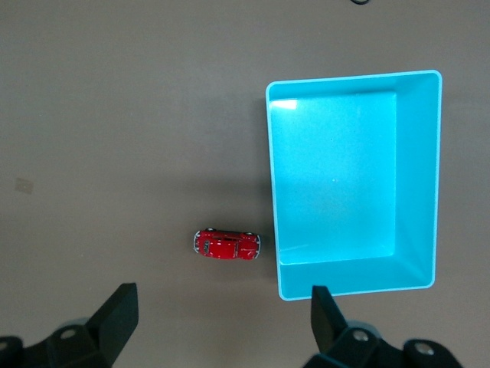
Please work out how wide the blue box is.
Approximately 0.25 m.

What's the physical length of the toy located at (213,243)?
It's 0.11 m long.

Does the width of the toy located at (213,243) exceed 0.02 m?
yep

